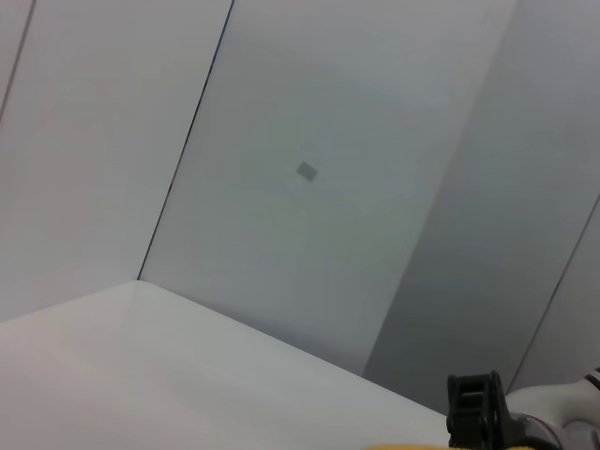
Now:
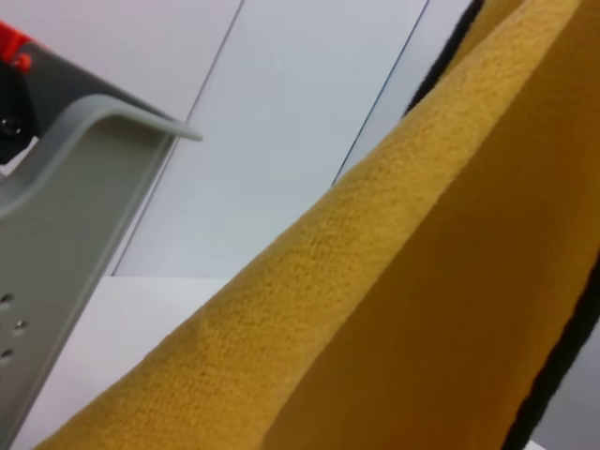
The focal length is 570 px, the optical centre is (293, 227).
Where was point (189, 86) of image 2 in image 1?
out of view
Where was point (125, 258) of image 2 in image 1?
out of view
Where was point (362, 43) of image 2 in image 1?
[178, 38]
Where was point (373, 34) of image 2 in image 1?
[188, 26]
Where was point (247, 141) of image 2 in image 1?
[67, 167]
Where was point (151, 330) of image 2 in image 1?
out of view
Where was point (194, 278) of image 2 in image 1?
[38, 315]
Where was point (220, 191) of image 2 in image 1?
[48, 224]
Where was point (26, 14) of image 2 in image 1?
out of view
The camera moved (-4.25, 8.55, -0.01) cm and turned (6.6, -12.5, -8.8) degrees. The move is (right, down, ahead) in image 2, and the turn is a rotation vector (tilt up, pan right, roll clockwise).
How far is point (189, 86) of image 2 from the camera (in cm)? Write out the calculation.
In image 1: out of view, so can't triangulate
Depth by eye ≈ 56.1 cm
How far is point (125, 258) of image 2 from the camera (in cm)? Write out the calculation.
In image 1: out of view, so can't triangulate
Depth by eye ≈ 61.3 cm
